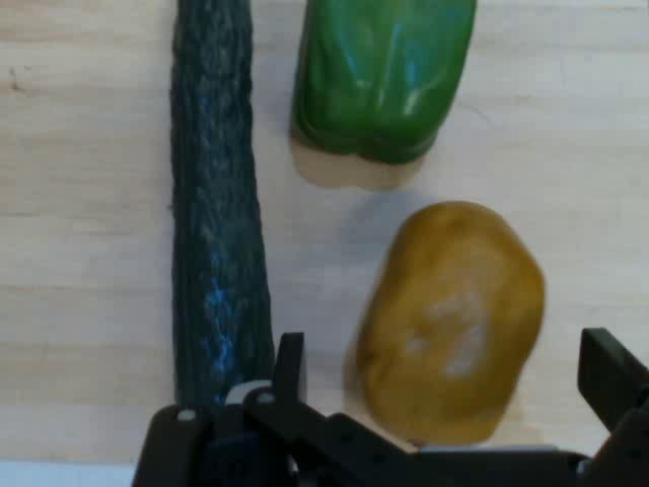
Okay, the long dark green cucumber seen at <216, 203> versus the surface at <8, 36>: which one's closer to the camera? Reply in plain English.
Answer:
The nearer one is the long dark green cucumber seen at <216, 203>.
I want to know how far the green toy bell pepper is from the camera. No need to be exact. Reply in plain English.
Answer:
Close to 0.23 m.
